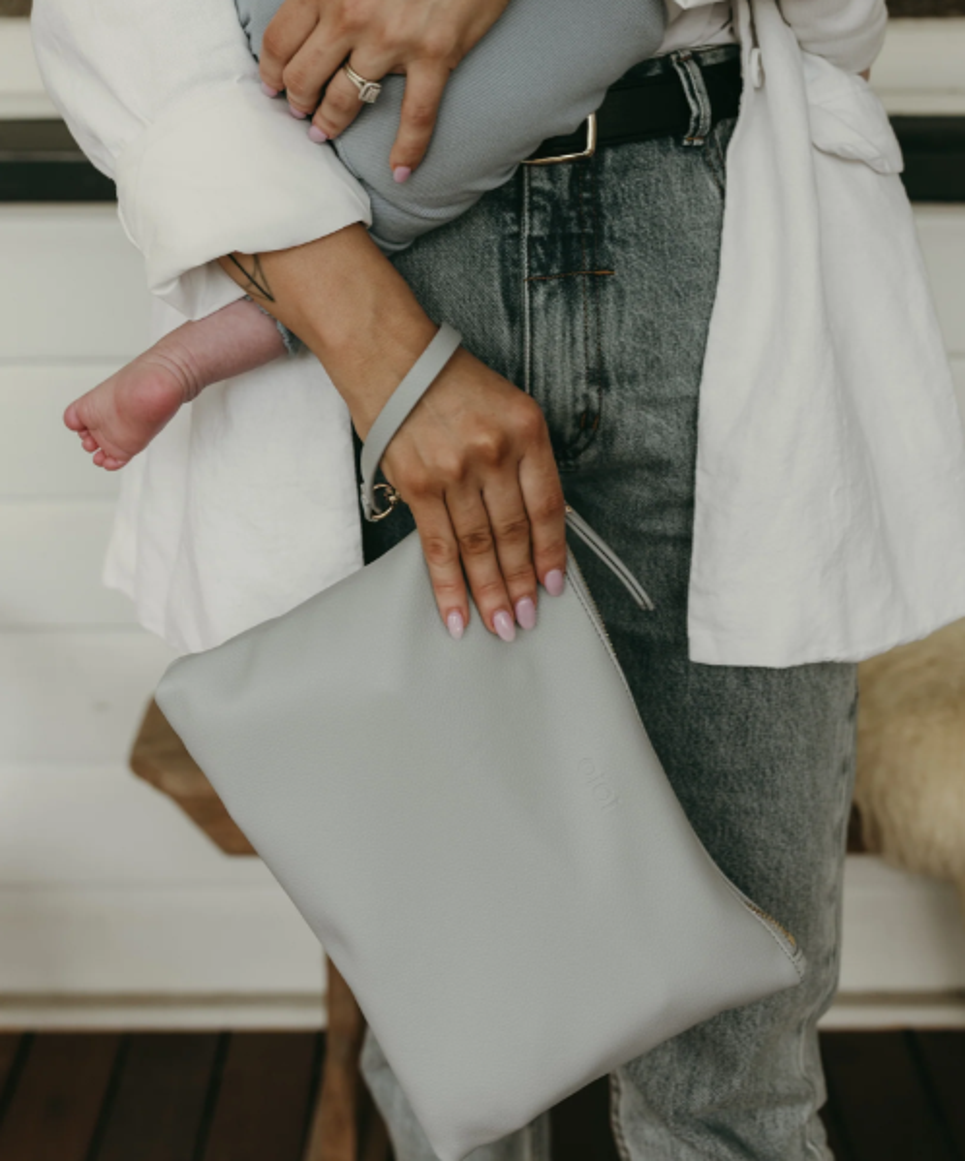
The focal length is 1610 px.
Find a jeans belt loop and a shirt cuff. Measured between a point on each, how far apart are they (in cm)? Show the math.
Jeans belt loop: pixel (694, 95), depth ≈ 97.8 cm
Shirt cuff: pixel (227, 192), depth ≈ 93.6 cm
Offset in the image plane ≈ 28.5 cm
Depth offset = 97.8 - 93.6 = 4.2 cm
Total distance = sqrt(offset in the image plane^2 + depth offset^2) = sqrt(28.5^2 + 4.2^2) = 28.8 cm
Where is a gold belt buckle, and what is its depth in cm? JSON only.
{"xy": [572, 156], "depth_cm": 97.1}
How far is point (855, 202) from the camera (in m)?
1.027
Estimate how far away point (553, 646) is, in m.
1.004
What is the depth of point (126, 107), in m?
0.964
